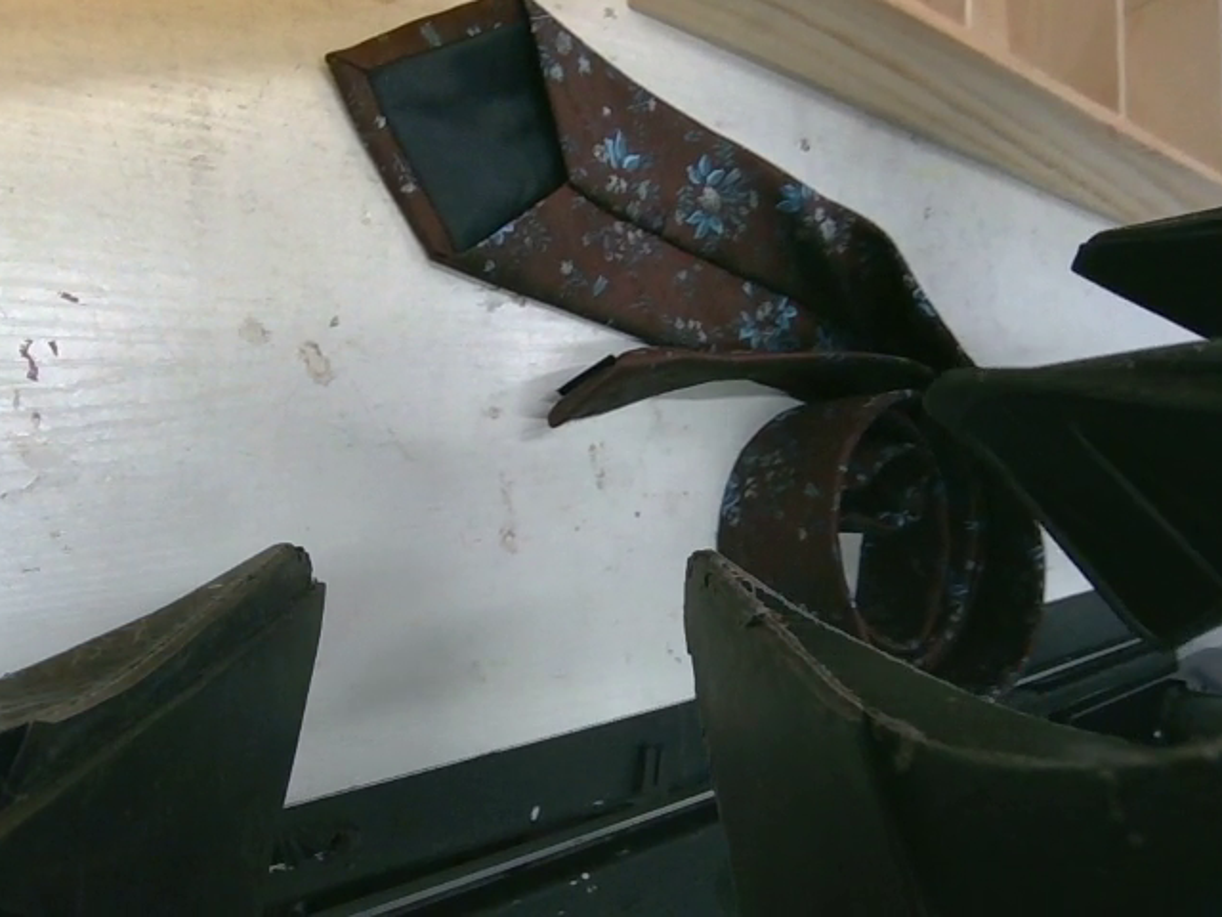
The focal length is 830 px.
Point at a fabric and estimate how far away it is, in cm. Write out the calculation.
Pixel: (655, 234)
Endpoints: (351, 49), (1043, 574)
Apparent size = sqrt((1043 - 351)^2 + (574 - 49)^2) = 869 px
Real size ≈ 27.0 cm
Distance from the camera = focal length * real size / apparent size = 830 * 27.0 / 869 = 25.8 cm
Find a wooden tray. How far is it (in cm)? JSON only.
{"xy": [1104, 125], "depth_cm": 33.5}
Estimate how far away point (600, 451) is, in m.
0.25
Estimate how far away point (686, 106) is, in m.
0.28
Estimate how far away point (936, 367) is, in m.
0.28
